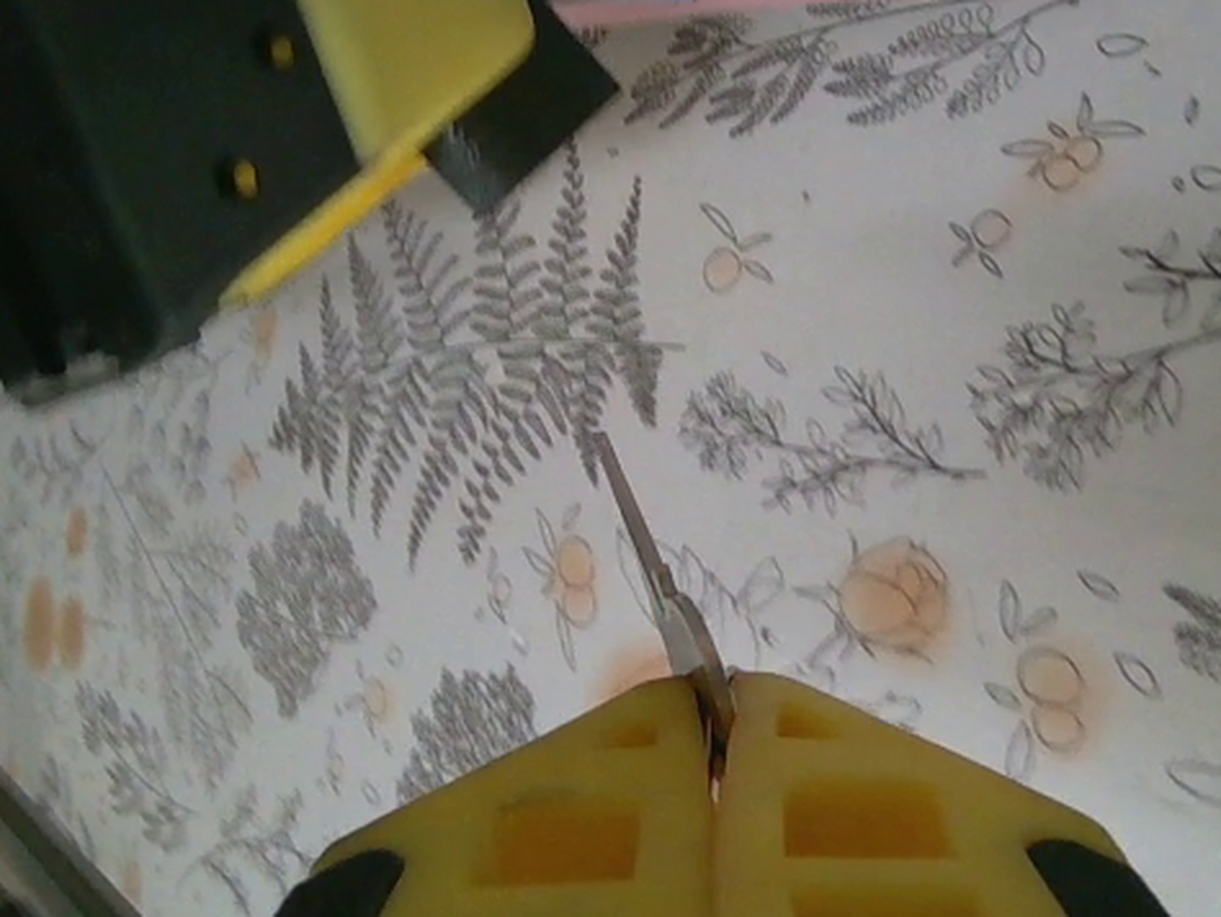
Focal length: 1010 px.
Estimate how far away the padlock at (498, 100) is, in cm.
16.3
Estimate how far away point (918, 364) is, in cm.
15.5
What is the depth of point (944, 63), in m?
0.16
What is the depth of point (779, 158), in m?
0.18
